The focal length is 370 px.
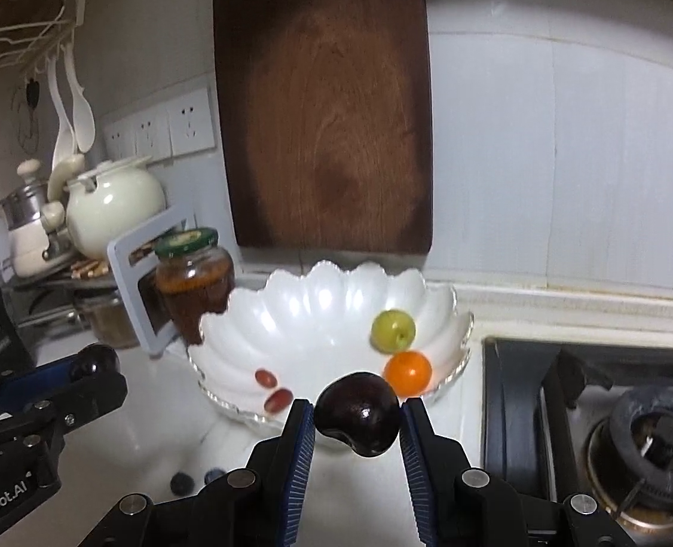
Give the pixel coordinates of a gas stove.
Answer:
(651, 436)

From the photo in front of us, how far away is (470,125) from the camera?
37.9cm

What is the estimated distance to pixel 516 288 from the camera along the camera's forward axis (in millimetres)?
436

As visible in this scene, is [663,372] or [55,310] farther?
[55,310]

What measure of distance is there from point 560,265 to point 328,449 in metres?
0.355

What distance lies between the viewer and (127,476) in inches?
10.68

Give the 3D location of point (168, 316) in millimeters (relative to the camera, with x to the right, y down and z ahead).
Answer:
(-234, 55, 474)

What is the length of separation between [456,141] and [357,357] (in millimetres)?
273

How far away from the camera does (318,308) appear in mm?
475

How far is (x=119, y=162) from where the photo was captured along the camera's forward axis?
421 mm

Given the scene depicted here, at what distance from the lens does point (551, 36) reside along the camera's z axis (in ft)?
0.977

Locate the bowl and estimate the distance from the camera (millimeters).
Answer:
[233,330], 415 millimeters

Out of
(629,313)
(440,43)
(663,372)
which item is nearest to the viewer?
(663,372)

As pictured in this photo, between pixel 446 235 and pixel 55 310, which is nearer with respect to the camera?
pixel 446 235

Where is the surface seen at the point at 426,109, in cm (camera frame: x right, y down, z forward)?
(9.3, -17.7, 36.0)

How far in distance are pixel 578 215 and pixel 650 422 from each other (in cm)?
26.1

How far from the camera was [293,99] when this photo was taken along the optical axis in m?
0.403

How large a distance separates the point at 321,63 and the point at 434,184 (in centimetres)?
19.7

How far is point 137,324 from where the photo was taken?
413mm
